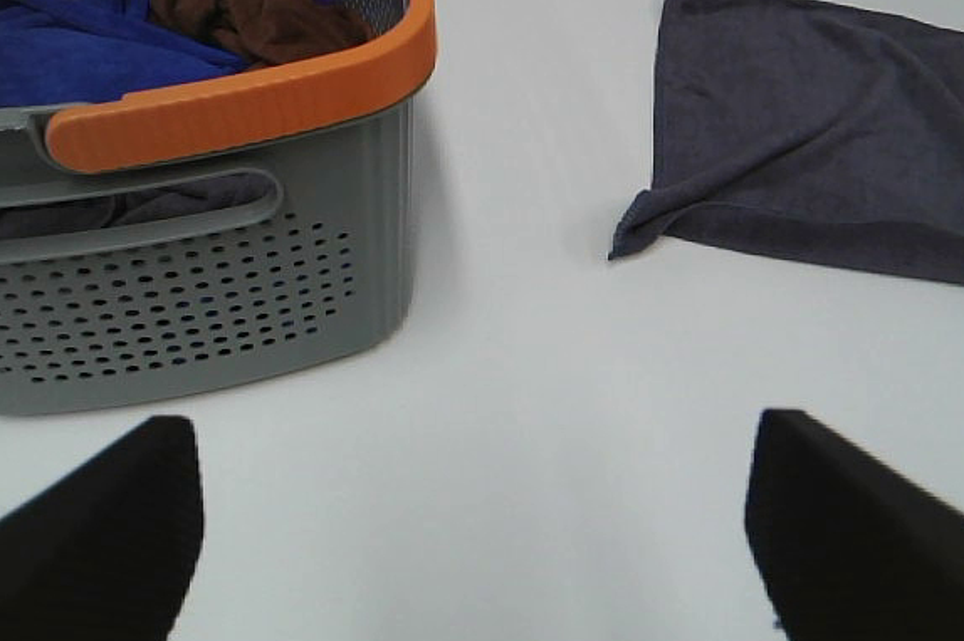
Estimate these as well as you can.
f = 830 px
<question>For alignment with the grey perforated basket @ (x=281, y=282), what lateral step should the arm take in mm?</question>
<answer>Left by 82 mm</answer>
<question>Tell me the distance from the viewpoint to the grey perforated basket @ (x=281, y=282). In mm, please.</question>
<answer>Around 365 mm</answer>
